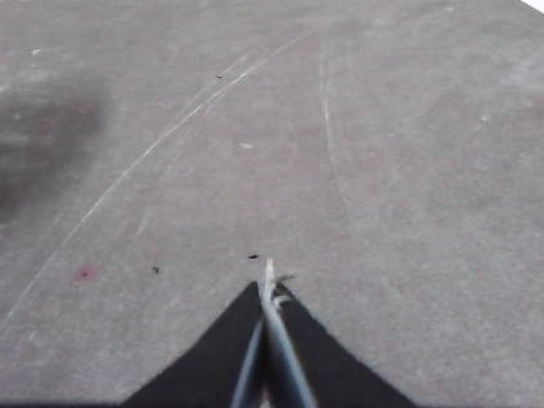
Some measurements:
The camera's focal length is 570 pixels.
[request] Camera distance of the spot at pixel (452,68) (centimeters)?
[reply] 52.6 cm
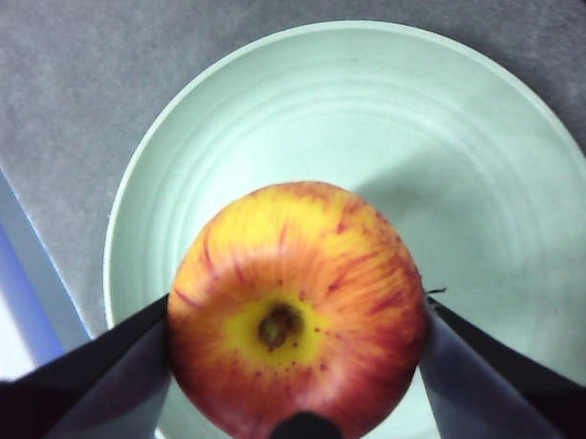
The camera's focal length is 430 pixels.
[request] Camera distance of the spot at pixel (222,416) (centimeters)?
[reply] 10.3 cm
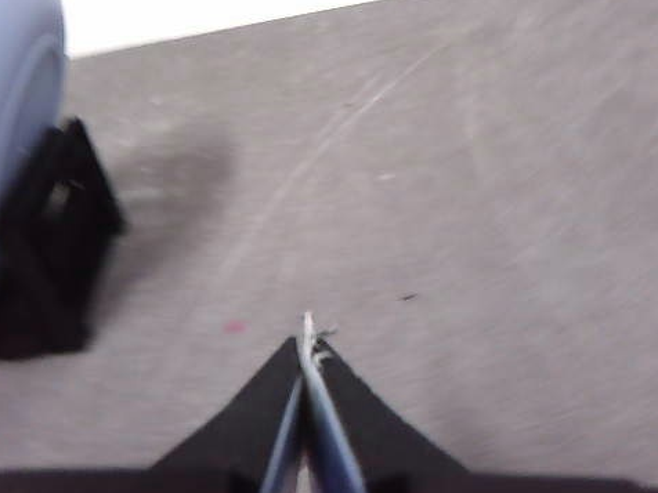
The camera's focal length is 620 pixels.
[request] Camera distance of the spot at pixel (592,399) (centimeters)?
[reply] 25.2 cm
